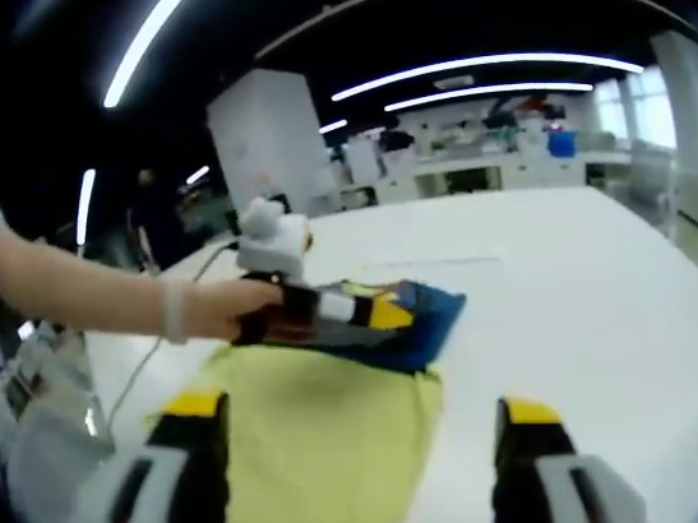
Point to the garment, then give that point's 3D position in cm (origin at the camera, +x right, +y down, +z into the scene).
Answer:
[332, 435], at (-1.6, 15.9, 20.7)

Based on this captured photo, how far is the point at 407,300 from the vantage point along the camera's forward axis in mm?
384

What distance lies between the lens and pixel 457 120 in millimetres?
5062

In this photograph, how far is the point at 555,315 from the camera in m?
0.247

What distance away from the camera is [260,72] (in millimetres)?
2555

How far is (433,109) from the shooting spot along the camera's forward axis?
521.1cm

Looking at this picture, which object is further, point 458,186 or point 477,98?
point 477,98

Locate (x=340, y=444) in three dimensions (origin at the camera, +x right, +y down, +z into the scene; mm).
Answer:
(-9, 160, 195)

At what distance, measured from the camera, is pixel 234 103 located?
2.710m

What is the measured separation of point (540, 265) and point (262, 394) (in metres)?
0.449

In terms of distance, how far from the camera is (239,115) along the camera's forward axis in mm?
2747

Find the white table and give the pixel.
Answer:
[601, 288]

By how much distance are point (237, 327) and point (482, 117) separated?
637.5cm

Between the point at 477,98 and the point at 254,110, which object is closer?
the point at 254,110

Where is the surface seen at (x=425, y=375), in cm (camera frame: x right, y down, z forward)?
(7.6, 11.3, 24.1)

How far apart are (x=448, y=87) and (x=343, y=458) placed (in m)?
6.357

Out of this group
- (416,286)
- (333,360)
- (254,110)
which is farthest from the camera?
(254,110)

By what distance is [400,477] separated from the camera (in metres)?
0.150

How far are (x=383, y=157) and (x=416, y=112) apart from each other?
155.41 inches
